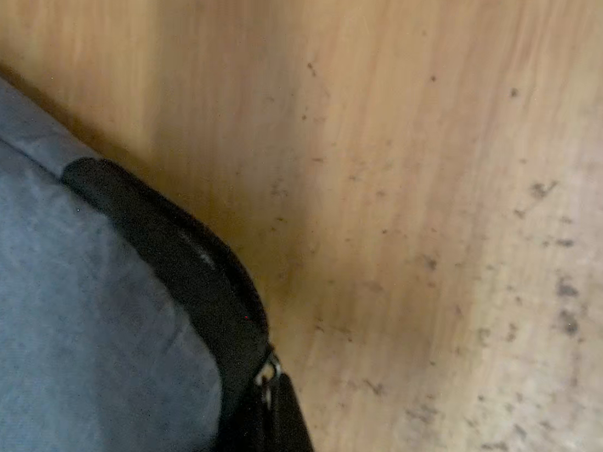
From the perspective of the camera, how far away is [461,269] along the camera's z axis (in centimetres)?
10.3

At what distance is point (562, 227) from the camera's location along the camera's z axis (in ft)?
0.315

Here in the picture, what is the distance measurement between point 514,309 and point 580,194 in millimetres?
29

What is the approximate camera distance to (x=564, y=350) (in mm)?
102

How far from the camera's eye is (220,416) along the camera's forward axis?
86 mm

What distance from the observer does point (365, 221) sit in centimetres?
10.7

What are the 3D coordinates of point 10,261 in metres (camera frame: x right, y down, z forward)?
(-0.088, 0.010, 0.102)

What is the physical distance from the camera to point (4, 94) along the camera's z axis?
11.3cm

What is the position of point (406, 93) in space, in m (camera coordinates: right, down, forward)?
(0.027, -0.032, 0.097)

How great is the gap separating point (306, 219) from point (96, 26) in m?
0.098

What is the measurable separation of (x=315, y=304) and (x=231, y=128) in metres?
0.056

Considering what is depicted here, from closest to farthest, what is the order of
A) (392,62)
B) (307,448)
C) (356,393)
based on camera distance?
(307,448)
(392,62)
(356,393)

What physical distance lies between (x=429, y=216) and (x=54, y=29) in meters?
0.143

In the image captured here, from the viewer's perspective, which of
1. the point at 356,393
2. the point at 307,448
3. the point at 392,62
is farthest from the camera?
the point at 356,393

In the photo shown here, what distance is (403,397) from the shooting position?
0.376 feet

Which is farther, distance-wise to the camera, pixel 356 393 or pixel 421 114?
pixel 356 393

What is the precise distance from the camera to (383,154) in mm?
102

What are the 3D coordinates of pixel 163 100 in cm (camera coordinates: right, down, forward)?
(-4.6, -3.9, 11.5)

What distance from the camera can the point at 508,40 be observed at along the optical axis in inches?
3.53

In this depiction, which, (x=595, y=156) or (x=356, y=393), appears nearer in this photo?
(x=595, y=156)

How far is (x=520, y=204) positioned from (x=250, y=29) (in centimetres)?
8.3

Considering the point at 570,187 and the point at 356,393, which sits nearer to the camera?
the point at 570,187
